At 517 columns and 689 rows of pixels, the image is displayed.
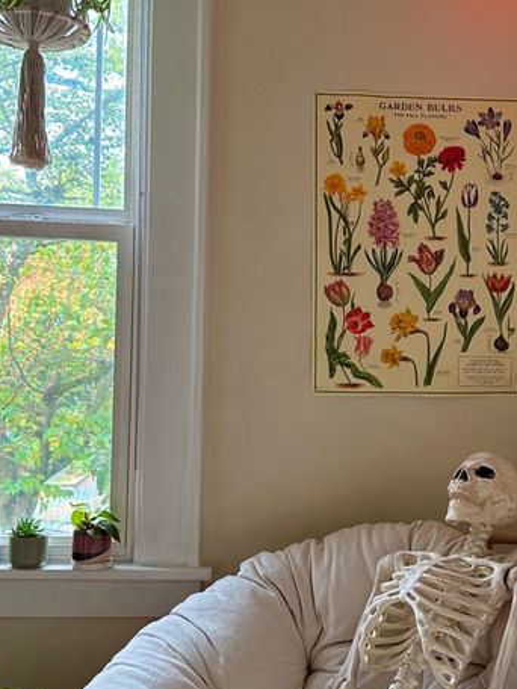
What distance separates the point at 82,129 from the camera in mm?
2788

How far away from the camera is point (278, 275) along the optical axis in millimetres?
2694

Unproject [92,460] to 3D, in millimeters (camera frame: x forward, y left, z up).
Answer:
(2740, 418, -295)

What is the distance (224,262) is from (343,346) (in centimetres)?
37

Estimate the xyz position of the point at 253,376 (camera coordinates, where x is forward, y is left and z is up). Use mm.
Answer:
(2684, 11, -82)

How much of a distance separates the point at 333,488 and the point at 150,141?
3.23 feet

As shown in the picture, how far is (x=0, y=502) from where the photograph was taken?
274cm

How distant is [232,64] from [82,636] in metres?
1.48

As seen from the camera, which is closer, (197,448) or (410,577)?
(410,577)

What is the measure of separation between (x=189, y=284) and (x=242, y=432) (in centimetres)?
39

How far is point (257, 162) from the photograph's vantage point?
271 centimetres

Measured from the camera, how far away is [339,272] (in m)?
2.68

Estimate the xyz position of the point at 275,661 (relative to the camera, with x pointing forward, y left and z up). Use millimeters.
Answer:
(2265, -38, -679)

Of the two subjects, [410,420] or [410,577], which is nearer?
[410,577]

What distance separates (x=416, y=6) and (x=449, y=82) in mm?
210

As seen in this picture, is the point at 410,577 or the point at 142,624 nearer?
the point at 410,577

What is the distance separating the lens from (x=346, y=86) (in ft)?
8.89

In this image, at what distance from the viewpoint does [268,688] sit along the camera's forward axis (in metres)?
2.24

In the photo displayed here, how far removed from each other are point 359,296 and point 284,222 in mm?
265

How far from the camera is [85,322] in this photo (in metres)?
2.75

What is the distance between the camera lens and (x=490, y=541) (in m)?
2.39
